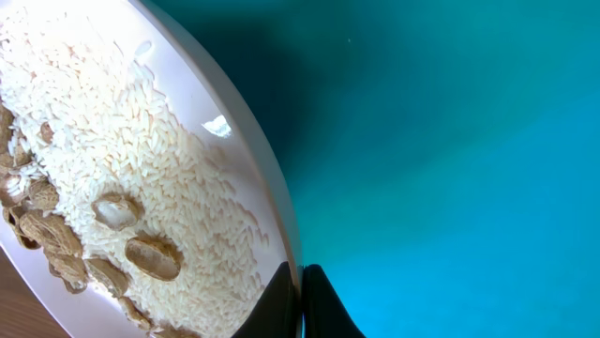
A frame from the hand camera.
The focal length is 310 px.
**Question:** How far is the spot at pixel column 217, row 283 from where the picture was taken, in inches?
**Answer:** 4.8 inches

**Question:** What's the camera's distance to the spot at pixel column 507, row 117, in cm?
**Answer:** 13.9 centimetres

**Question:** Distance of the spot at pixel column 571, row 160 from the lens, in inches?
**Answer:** 5.6 inches

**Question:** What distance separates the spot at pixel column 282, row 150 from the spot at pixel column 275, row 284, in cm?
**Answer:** 9.7 centimetres

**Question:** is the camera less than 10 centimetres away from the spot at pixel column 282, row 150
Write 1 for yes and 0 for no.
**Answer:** 0

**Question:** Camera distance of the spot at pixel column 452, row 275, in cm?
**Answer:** 17.8 centimetres

